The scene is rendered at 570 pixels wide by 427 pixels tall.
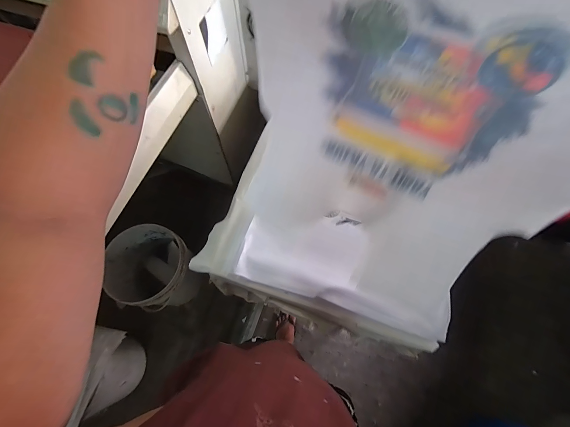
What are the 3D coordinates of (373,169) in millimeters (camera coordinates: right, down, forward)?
(173, -86, 503)

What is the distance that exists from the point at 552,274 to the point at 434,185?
6.557 feet

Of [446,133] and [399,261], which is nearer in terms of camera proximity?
[446,133]

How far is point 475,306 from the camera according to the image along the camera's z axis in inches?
51.68

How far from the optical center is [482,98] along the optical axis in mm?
337

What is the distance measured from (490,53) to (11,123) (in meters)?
0.452

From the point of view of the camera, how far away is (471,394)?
3.770 feet

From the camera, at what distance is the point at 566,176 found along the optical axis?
353 millimetres

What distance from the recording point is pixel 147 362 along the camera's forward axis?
44.22 inches

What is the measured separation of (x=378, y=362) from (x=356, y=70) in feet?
4.587

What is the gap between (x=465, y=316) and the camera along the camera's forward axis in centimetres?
132.6

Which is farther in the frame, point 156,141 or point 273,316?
point 273,316

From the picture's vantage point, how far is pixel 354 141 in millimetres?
496

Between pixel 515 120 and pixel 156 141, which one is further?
pixel 156 141

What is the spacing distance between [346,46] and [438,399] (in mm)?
1524

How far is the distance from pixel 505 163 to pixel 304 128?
1.105 feet

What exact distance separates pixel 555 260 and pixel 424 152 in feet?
6.818

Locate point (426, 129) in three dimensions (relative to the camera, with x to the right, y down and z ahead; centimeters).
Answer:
(22.7, -13.5, 41.1)

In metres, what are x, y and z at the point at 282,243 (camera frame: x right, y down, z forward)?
(-0.008, 0.075, 0.654)

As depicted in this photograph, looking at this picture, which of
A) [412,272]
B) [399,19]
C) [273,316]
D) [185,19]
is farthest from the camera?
[273,316]

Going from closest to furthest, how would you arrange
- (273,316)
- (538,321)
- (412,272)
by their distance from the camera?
(412,272)
(273,316)
(538,321)

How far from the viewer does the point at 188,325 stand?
122.6 centimetres

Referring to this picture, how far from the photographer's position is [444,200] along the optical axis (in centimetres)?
48.0
